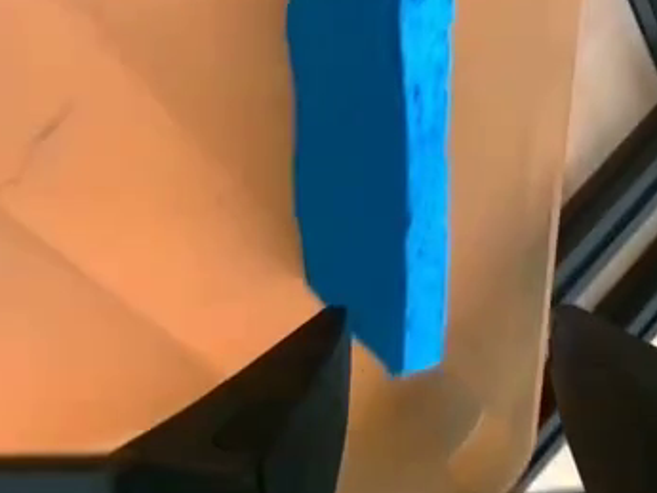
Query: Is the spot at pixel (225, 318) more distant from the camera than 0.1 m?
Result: yes
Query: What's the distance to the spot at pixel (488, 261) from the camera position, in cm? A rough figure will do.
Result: I'd estimate 16 cm.
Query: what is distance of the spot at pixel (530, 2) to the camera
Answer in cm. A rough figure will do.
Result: 13 cm.
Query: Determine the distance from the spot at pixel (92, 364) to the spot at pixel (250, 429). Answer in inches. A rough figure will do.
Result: ~5 in
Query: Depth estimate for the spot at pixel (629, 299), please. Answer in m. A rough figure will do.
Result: 0.25 m from the camera.
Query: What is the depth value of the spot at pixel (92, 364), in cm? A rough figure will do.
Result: The camera is 18 cm from the spot at pixel (92, 364).
